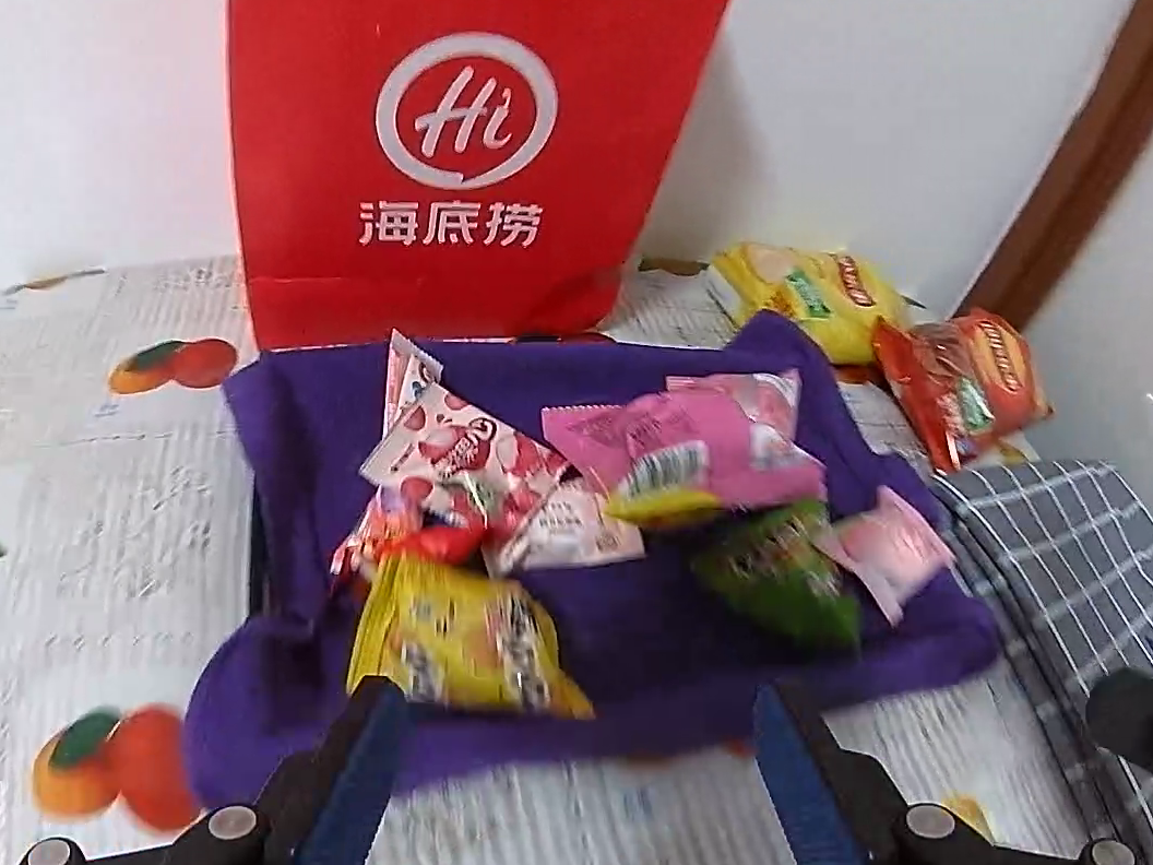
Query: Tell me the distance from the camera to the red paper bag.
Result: 9.6 in.
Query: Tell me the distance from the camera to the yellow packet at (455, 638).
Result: 8.9 in.
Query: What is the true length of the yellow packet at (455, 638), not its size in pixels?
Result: 2.9 in.
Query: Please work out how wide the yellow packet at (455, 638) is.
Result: 1.9 in.
